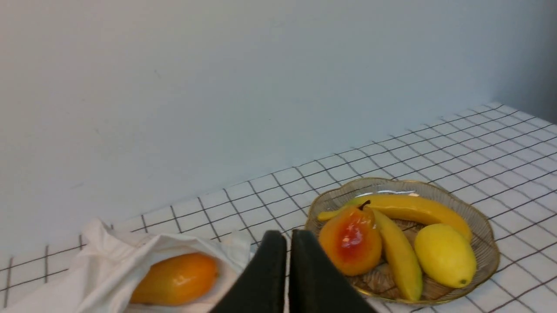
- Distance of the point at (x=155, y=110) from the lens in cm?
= 57.7
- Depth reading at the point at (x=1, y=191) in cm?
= 53.4
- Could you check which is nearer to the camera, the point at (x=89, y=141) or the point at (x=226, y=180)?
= point at (x=89, y=141)
